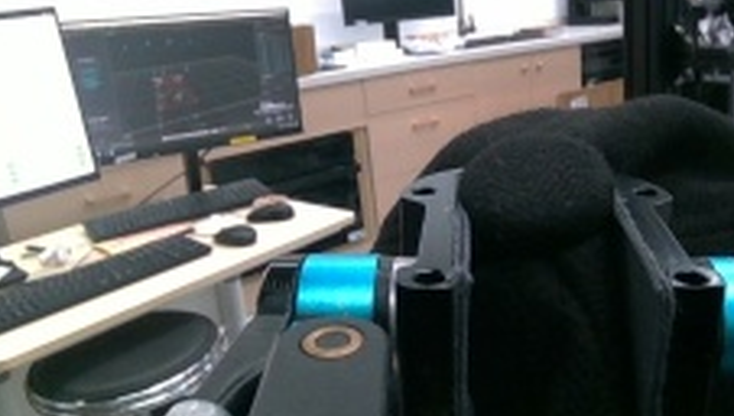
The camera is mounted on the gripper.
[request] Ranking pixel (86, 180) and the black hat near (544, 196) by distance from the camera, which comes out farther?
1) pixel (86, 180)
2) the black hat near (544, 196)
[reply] 1) pixel (86, 180)
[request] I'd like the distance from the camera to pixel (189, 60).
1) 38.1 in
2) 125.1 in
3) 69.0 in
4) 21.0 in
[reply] 3) 69.0 in
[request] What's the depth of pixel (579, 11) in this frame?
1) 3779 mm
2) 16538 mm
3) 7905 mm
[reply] 1) 3779 mm
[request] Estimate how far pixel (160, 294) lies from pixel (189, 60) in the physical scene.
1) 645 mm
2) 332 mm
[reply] 1) 645 mm
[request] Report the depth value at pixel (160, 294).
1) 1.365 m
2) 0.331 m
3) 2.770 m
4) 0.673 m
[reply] 1) 1.365 m
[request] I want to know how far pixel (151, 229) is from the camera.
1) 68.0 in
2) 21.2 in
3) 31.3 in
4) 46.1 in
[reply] 1) 68.0 in
